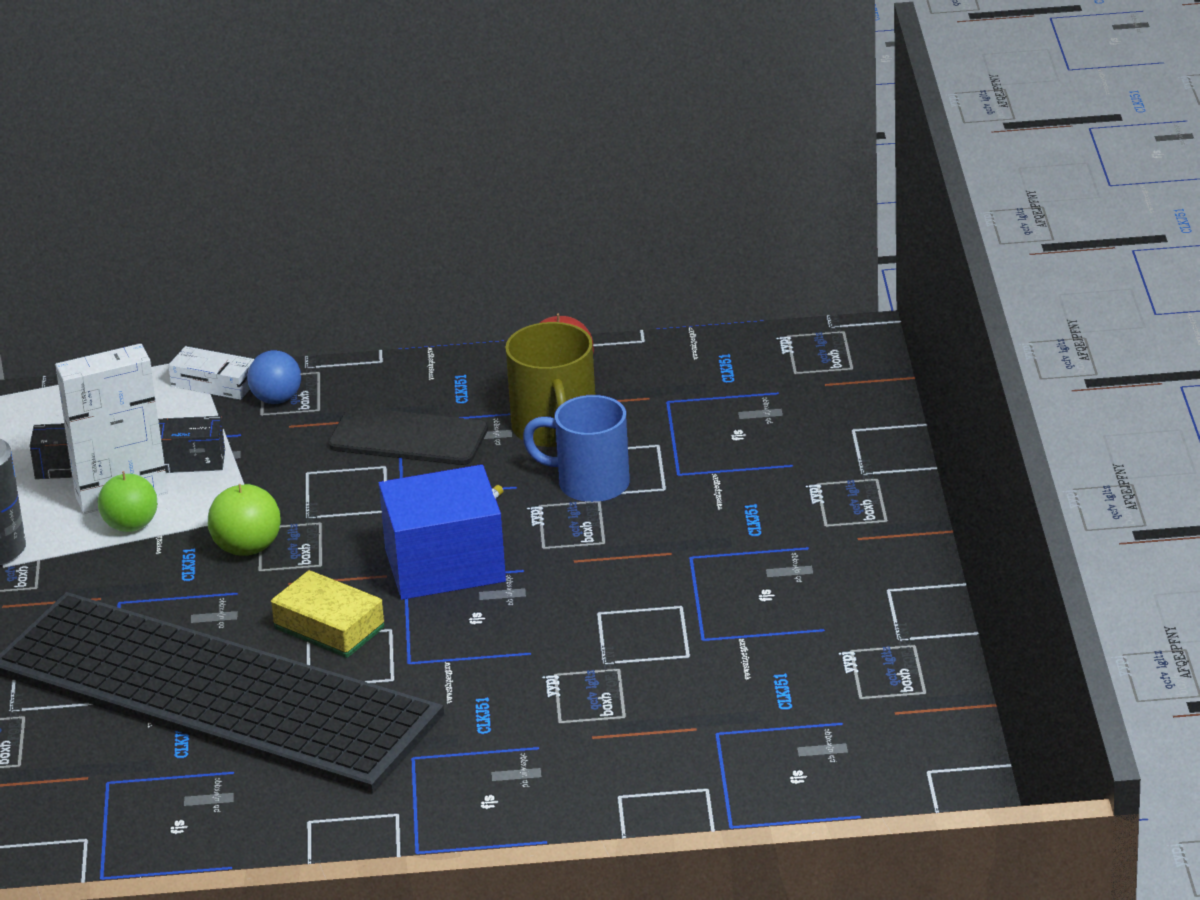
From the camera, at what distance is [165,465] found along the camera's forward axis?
3977 mm

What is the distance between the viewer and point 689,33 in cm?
435.4

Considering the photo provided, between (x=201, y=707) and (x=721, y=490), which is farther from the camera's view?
(x=721, y=490)

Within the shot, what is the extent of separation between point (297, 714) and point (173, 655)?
0.164 m

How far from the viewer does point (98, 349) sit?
14.879 ft

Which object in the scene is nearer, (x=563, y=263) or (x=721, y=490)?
(x=721, y=490)

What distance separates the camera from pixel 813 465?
393.8 cm

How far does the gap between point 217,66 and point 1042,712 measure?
1.485 meters

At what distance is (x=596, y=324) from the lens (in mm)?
4562

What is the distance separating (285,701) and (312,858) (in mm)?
215

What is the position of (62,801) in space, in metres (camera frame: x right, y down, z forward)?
(-0.496, 0.325, 3.543)

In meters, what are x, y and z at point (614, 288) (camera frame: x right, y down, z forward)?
(0.017, -0.191, 4.536)

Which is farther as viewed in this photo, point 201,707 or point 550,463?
point 550,463

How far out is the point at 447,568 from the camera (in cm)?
377.0

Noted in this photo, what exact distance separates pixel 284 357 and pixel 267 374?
2.8 centimetres

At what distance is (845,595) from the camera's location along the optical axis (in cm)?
374.9

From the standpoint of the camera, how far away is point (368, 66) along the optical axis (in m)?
4.350
